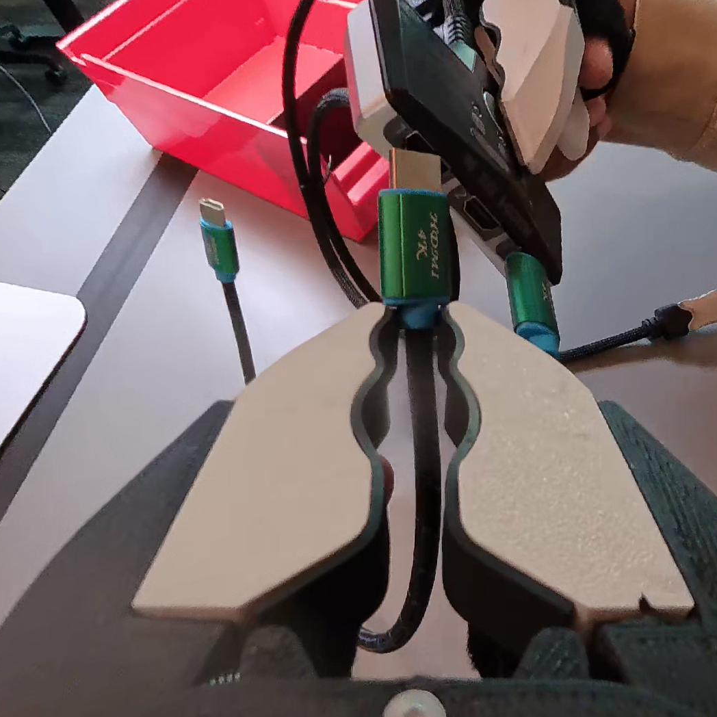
Input: What's nearer the camera in this picture, pixel (163, 538) or the red bin seen at (215, 48)?
Output: pixel (163, 538)
Input: Which of these is closer to the viewer: pixel (197, 345) or pixel (235, 200)?
Output: pixel (197, 345)
Input: How far does pixel (185, 192) lie from the point of view of this shot, in cm? Just the number.
Output: 50.3
Input: Going by depth from the camera, is pixel (436, 46) the nearer one relative to pixel (633, 262)? Return a boolean.
Output: True
Input: distance camera pixel (122, 311)
(Unit: cm) Just the number.
Output: 44.8
